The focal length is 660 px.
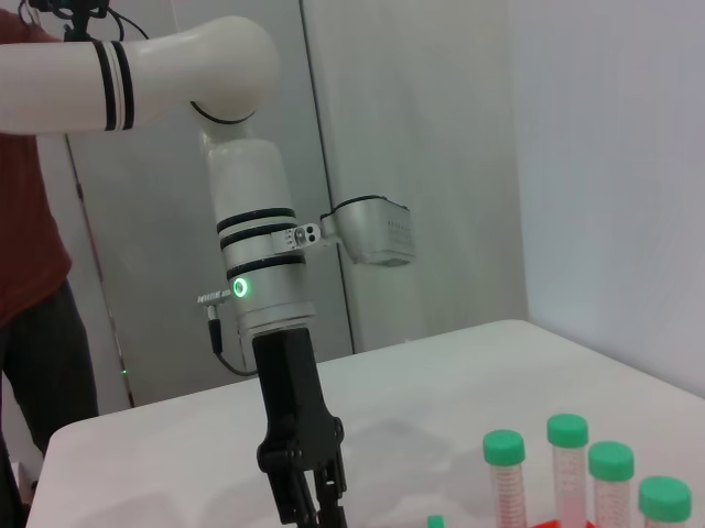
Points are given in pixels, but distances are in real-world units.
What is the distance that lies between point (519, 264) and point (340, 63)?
1.031m

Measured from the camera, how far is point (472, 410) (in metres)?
0.715

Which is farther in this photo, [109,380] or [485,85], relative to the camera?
[109,380]

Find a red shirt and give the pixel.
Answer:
(24,220)

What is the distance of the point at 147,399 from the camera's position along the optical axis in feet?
7.942

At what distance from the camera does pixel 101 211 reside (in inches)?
88.98

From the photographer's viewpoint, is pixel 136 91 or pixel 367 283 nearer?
pixel 136 91

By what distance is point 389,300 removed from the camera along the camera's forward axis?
1956 mm

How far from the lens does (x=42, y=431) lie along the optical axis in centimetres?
134.7

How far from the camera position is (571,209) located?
0.835 m

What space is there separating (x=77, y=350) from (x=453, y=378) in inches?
34.59

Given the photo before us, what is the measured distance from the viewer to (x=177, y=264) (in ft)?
7.620

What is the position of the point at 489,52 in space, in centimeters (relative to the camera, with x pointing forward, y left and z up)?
(120.4, -23.3, 38.3)

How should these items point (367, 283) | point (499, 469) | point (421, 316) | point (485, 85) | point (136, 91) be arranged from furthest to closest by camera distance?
point (367, 283), point (421, 316), point (485, 85), point (136, 91), point (499, 469)

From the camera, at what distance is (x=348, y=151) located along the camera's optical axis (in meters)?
2.067

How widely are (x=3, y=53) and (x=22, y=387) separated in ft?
3.469

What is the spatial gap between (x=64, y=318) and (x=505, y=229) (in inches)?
34.51

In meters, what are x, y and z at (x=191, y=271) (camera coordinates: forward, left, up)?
(2.332, 0.588, -0.020)
